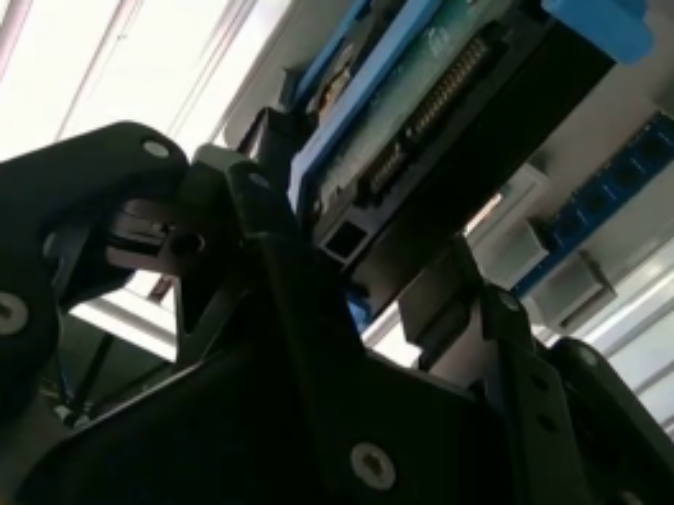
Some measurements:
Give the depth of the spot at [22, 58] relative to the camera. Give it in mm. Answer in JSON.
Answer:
{"result_mm": 249}
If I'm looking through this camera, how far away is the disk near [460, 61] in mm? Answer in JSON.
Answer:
{"result_mm": 102}
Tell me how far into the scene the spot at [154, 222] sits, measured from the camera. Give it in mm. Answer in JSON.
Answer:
{"result_mm": 98}
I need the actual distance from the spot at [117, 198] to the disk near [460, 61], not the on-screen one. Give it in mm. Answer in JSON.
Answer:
{"result_mm": 64}
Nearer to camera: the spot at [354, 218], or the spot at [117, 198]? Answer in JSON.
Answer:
{"result": "spot at [117, 198]"}
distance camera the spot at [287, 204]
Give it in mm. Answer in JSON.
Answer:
{"result_mm": 111}
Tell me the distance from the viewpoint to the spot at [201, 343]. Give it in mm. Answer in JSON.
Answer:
{"result_mm": 94}
